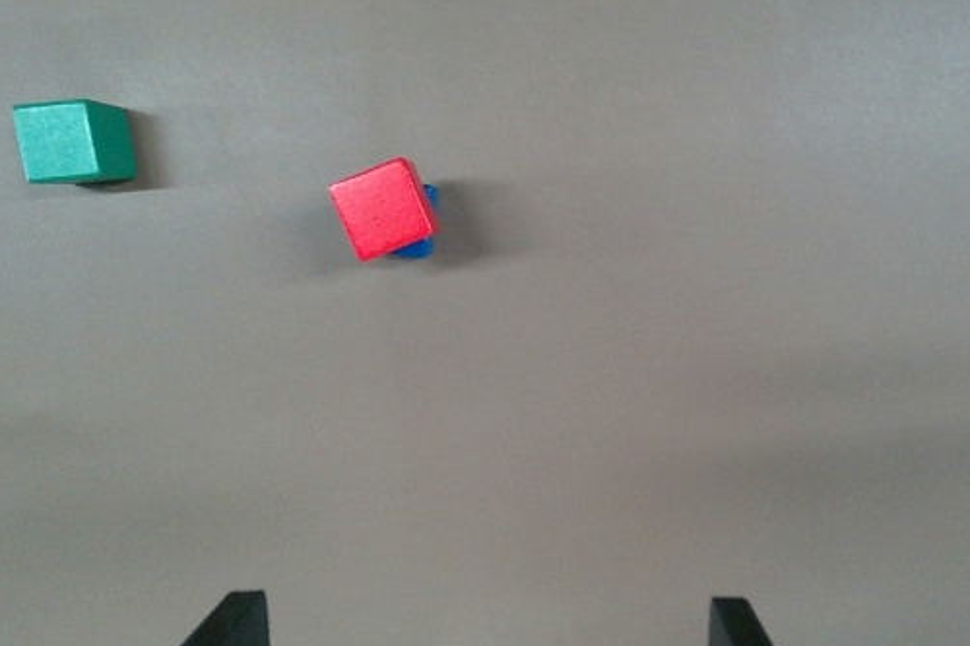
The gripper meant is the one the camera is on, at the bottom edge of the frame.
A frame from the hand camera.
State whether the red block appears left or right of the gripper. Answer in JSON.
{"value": "left"}
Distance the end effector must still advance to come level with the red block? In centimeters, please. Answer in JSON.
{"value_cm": 30.4}
